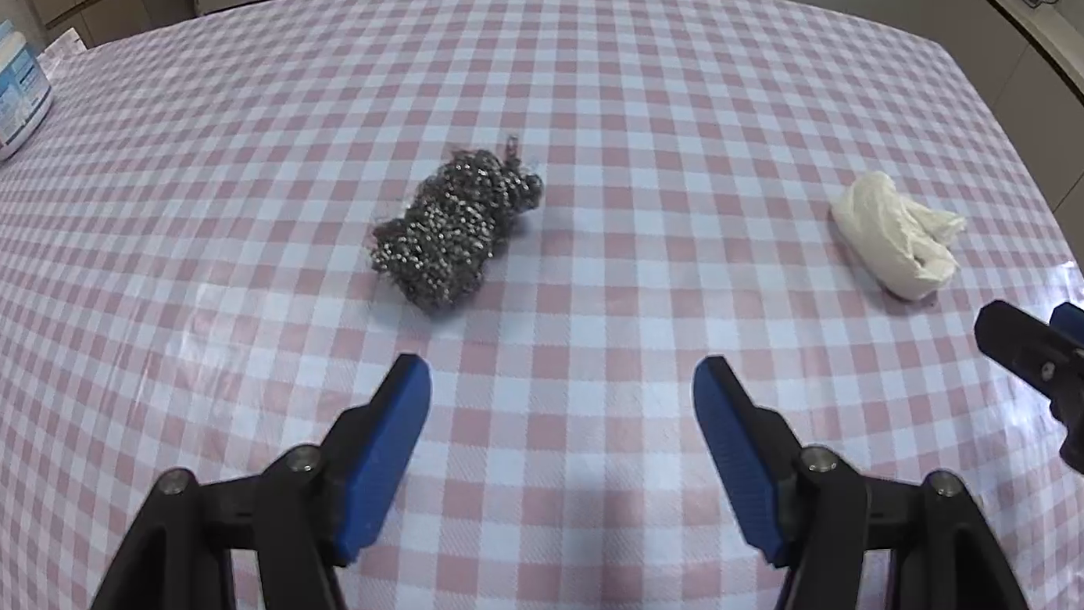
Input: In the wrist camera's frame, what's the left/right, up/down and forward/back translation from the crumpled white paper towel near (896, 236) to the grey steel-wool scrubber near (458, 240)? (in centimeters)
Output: left: 20.2 cm / down: 0.2 cm / back: 0.2 cm
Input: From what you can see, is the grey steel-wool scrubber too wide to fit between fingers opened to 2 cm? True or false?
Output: true
